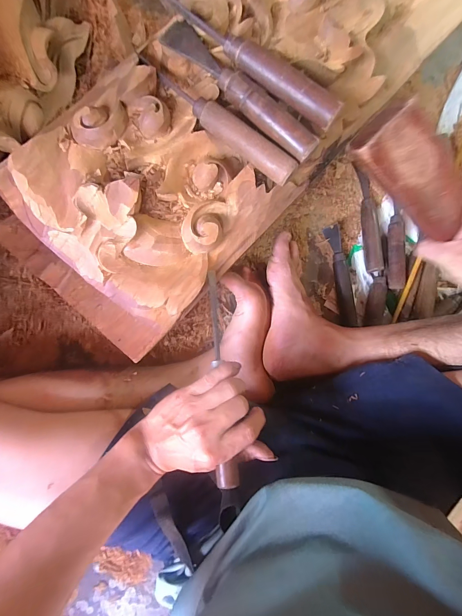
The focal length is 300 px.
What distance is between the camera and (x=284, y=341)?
1.439ft

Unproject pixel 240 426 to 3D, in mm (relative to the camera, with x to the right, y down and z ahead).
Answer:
(9, 111, 282)

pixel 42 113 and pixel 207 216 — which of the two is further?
pixel 42 113

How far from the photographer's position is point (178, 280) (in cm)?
33.1

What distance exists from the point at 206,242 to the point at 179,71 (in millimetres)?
192

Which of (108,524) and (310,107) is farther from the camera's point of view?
(310,107)

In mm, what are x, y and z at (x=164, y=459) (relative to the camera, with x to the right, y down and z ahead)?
(-65, 148, 294)

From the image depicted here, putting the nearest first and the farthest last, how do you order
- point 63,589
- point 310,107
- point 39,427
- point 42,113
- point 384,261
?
point 63,589
point 310,107
point 39,427
point 42,113
point 384,261

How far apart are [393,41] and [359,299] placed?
35.7cm

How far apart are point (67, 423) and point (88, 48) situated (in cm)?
53.6

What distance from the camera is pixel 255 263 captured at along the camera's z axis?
515mm

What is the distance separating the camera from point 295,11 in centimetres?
34.7

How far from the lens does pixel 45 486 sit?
1.077 feet

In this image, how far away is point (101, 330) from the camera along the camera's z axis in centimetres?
49.8

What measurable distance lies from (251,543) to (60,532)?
0.530 feet

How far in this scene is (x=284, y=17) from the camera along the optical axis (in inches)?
13.62

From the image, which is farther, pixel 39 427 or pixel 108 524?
pixel 39 427

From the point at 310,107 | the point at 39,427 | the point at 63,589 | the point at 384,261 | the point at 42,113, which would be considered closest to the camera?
the point at 63,589

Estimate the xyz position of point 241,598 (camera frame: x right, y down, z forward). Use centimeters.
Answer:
(0.8, 22.6, 23.4)

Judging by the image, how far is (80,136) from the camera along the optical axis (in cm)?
30.6

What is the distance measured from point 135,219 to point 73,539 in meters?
0.29

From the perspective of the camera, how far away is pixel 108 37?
0.45 m

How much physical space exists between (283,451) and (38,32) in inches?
22.51
